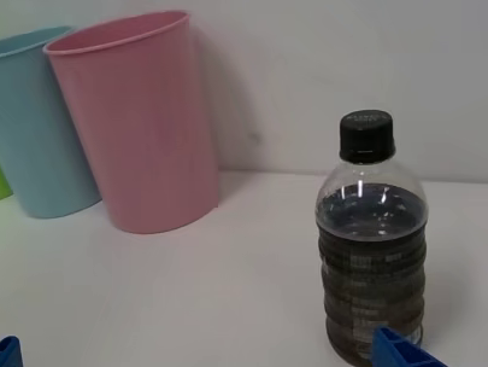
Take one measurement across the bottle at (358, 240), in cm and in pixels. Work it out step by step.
Actual span ≈ 6.4 cm
Opposite edges: (319, 245), (424, 234)
Span in the image = √((424 - 319)² + (245 - 234)²) = 106 px
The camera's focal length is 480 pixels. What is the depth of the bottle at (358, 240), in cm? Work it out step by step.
Distance from the camera = focal length × actual span / span in the image = 480 × 6.4 / 106 = 29.0 cm
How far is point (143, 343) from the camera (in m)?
0.413
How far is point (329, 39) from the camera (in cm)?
51.1
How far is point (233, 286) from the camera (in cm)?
45.3
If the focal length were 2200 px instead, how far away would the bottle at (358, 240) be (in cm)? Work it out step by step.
Distance from the camera = focal length × actual span / span in the image = 2200 × 6.4 / 106 = 132.8 cm
